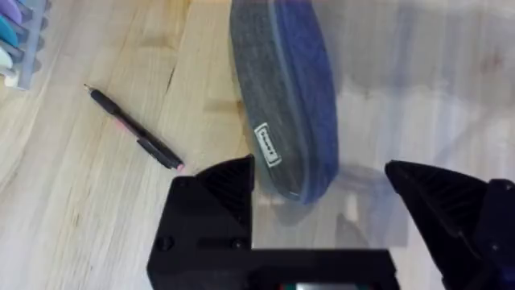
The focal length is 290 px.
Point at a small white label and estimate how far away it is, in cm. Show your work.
Pixel: (272, 157)
Edges: (260, 125), (275, 165)
Size in pixels = sqrt((275 - 260)**2 + (165 - 125)**2) = 43 px
Physical size ~ 3.5 cm
Distance = focal length * physical size / size in pixels = 290 * 3.5 / 43 = 23.6 cm
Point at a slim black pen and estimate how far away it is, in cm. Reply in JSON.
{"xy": [153, 145], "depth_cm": 30.2}
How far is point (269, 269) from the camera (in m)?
0.094
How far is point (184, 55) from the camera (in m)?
0.327
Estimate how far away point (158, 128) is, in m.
0.313
